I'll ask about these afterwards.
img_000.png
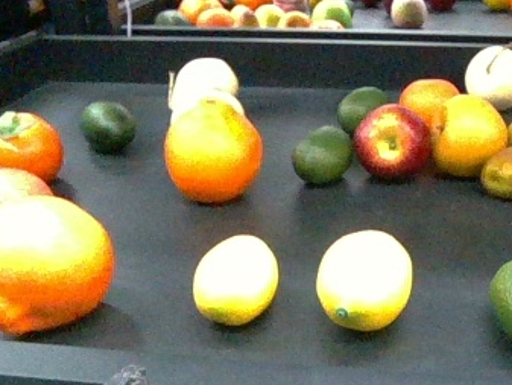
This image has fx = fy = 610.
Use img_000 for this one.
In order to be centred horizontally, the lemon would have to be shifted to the left.
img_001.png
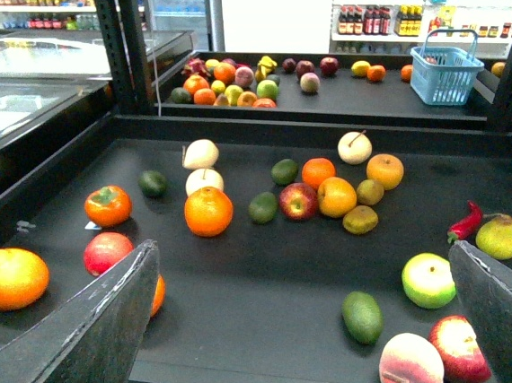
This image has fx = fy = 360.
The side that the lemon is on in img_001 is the right.
